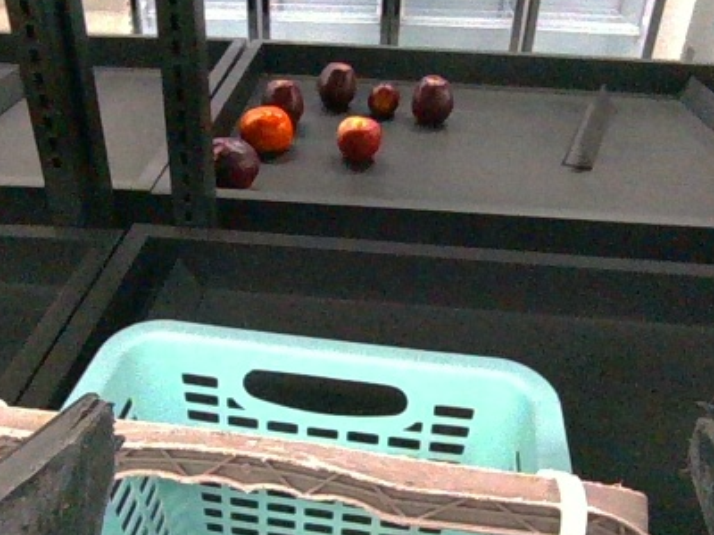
Question: i need the depth for the spot at pixel column 245, row 468
Report lengths in centimetres. Answer in JSON.
Answer: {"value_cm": 22.6}

Question: i need the depth for the spot at pixel column 482, row 380
Report lengths in centimetres. Answer in JSON.
Answer: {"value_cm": 44.0}

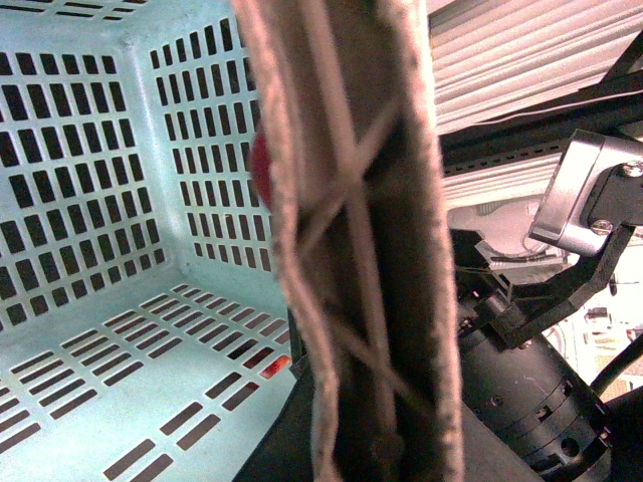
Question: i need the depth for the spot at pixel column 64, row 303
Report lengths in centimetres. Answer in JSON.
Answer: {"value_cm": 28.5}

Question: i need the depth for the spot at pixel column 103, row 20
Report lengths in centimetres. Answer in JSON.
Answer: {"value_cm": 26.5}

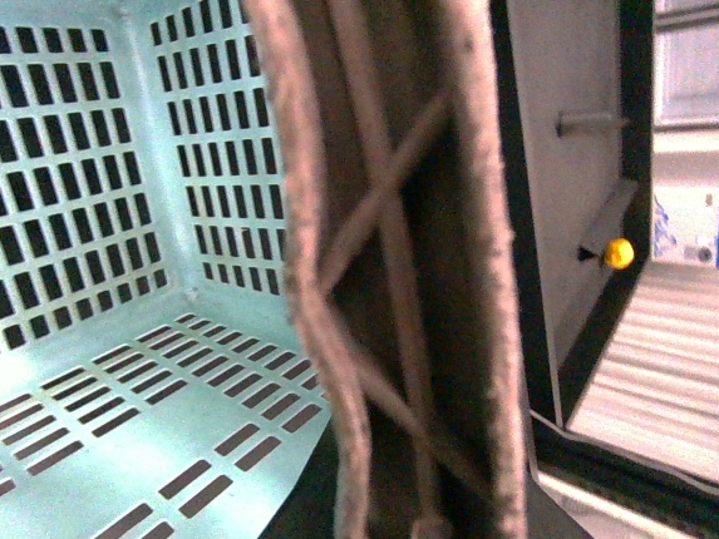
Question: i need the depth for the spot at pixel column 201, row 20
Report lengths in centimetres. Answer in JSON.
Answer: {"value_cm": 27.4}

Question: i need the depth for the spot at pixel column 198, row 350
Report lengths in centimetres. Answer in JSON.
Answer: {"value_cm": 30.9}

